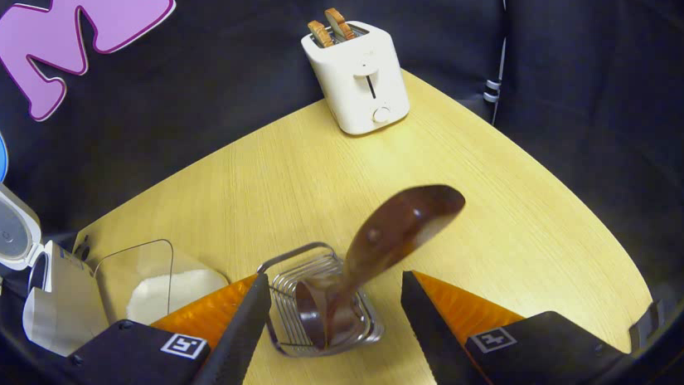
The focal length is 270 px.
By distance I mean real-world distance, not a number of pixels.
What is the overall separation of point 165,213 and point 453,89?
75.2cm

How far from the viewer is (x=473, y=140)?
0.352 metres

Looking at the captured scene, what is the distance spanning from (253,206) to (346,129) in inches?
8.26

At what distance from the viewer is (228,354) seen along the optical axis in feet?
0.243

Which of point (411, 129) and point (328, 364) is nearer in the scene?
point (328, 364)

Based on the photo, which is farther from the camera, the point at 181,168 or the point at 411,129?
the point at 181,168

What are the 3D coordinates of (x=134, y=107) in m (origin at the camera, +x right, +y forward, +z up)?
(-0.381, 0.357, 0.168)

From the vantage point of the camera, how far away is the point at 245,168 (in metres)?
0.485

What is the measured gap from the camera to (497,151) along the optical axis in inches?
12.77

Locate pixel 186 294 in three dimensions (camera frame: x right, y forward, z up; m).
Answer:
(-0.208, 0.298, -0.167)

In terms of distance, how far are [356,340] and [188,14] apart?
0.514 metres

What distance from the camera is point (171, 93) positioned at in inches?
15.04

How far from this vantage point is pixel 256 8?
1.084 feet

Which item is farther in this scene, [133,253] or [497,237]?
[133,253]

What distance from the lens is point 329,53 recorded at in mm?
329

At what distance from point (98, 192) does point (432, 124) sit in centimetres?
77.2

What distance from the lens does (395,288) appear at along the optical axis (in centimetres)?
26.4

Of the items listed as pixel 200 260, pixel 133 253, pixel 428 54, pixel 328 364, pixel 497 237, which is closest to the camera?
pixel 328 364

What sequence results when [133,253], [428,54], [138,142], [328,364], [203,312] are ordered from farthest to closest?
[428,54], [138,142], [133,253], [328,364], [203,312]

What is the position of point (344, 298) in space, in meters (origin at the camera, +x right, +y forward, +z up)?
(0.003, 0.160, -0.077)

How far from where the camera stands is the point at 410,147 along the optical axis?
15.33 inches

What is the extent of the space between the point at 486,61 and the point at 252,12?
0.535 meters

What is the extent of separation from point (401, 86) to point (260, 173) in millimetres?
295
